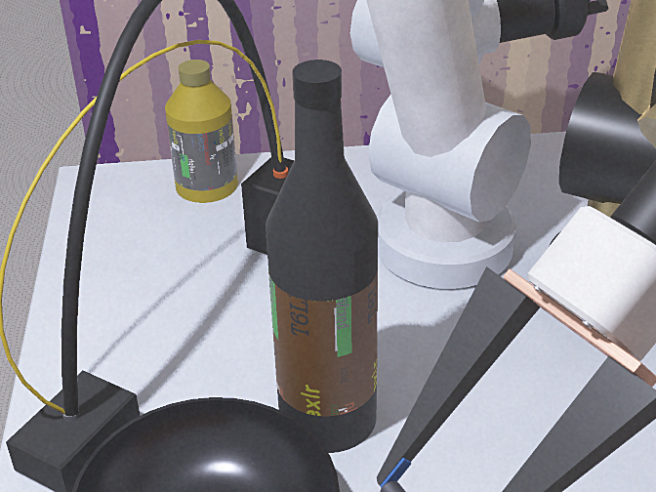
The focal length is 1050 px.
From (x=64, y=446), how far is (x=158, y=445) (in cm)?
6.7

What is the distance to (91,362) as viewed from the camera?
0.874 m

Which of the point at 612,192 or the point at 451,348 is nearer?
the point at 451,348

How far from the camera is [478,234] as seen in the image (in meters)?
0.946

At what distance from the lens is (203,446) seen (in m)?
0.775

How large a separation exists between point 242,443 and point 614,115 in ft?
1.230

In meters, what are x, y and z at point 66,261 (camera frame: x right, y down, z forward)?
(-0.176, 0.010, 0.701)

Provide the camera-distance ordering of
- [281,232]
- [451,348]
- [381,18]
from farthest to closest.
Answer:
[381,18] → [281,232] → [451,348]

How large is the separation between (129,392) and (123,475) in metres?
0.072

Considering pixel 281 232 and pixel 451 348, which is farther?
pixel 281 232

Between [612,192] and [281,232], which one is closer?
[281,232]

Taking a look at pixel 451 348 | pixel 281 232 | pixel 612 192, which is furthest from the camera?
pixel 612 192

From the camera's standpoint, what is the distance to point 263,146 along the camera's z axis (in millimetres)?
1395

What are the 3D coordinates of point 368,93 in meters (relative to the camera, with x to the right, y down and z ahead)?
(0.052, -0.198, 1.361)

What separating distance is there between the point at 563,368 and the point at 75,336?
0.391 m

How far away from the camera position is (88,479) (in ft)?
2.371

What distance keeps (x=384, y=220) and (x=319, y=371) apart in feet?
0.853

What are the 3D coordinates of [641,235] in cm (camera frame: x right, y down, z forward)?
(14.8, -0.5, 50.0)

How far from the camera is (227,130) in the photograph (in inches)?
40.36

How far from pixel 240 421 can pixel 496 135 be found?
12.26 inches

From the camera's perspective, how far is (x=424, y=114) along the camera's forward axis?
837mm

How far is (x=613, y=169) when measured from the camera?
81.4 centimetres

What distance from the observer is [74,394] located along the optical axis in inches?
29.85
